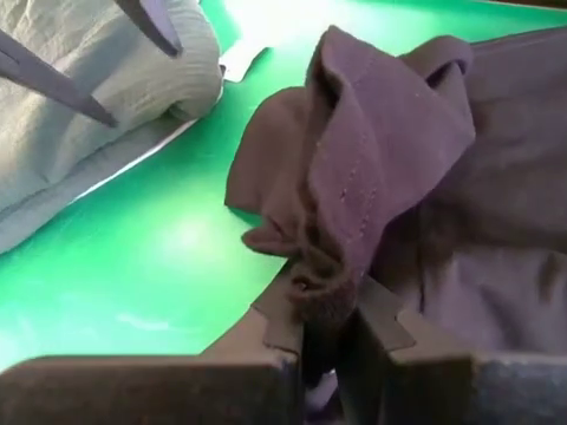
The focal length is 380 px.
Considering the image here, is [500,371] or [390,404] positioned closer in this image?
[500,371]

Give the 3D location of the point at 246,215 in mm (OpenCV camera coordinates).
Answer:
(-24, 2, 249)

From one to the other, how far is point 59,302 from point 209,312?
0.374ft

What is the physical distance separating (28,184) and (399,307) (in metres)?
0.266

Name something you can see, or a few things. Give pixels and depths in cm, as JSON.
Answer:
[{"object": "black garment", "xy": [318, 266], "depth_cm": 8.4}]

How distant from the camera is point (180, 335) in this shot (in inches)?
8.58

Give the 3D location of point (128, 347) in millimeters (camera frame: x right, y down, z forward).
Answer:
(-91, 80, 223)

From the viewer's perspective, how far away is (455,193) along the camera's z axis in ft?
0.662

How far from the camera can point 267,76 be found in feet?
1.035

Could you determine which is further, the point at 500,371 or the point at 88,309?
the point at 88,309

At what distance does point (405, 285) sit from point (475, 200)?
65 mm

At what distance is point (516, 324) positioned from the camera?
0.166 metres

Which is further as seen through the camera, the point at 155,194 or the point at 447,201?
the point at 155,194

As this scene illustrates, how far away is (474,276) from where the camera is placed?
0.579 feet

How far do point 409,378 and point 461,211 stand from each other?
16.2cm

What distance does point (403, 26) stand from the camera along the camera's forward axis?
0.298 metres

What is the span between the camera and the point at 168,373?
0.112 feet

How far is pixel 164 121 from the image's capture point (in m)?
0.289
